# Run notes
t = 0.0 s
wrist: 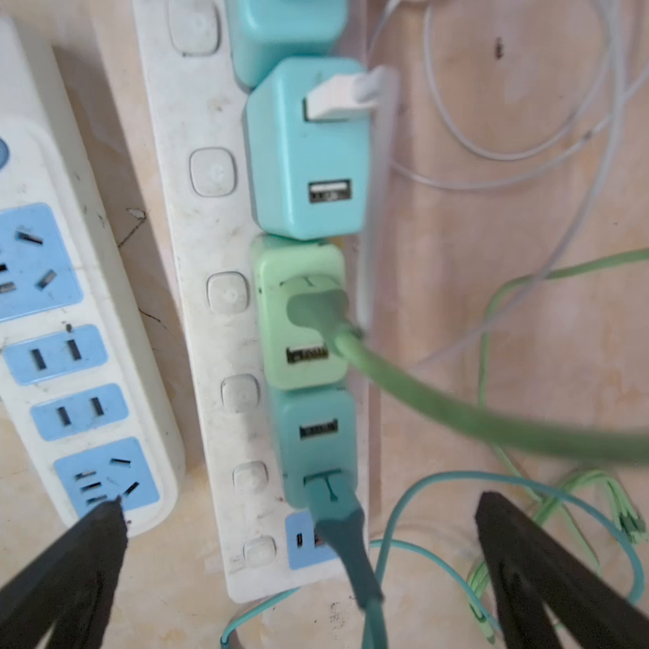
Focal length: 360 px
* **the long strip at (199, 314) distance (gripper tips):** 0.078 meters
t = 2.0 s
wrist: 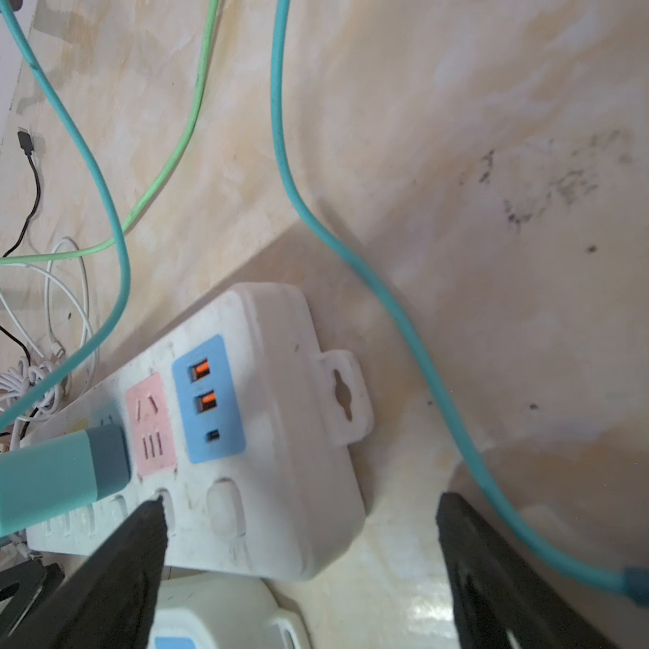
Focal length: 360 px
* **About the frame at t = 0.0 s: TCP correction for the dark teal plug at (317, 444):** right by 0.007 meters, up by 0.000 meters
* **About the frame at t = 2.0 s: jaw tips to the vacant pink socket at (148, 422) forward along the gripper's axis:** 0.049 meters
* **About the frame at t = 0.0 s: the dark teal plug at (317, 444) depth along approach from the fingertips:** 0.023 meters
